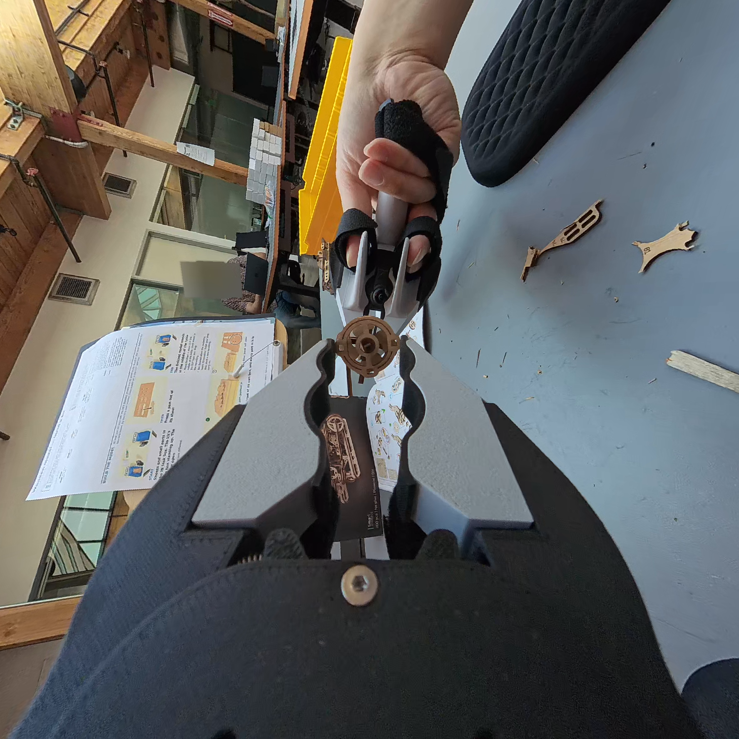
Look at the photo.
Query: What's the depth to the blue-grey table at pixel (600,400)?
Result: 193 millimetres.
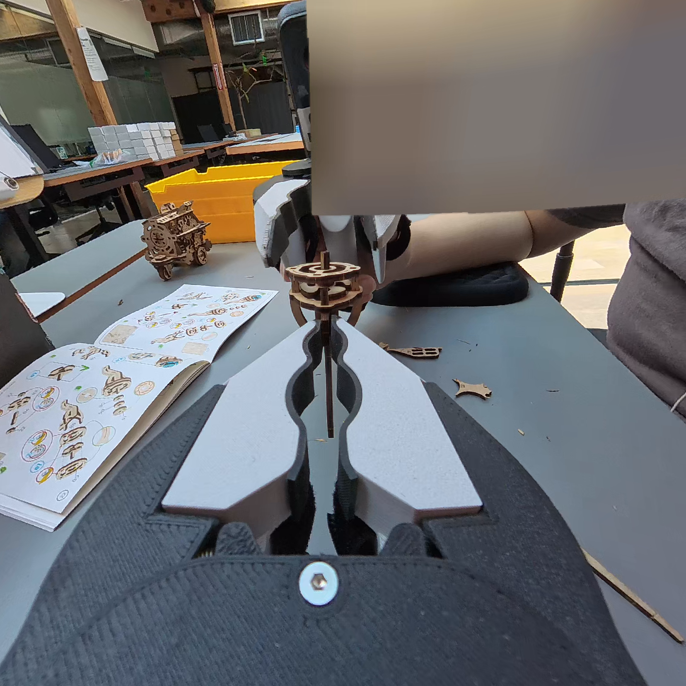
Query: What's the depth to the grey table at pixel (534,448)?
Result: 207 millimetres.
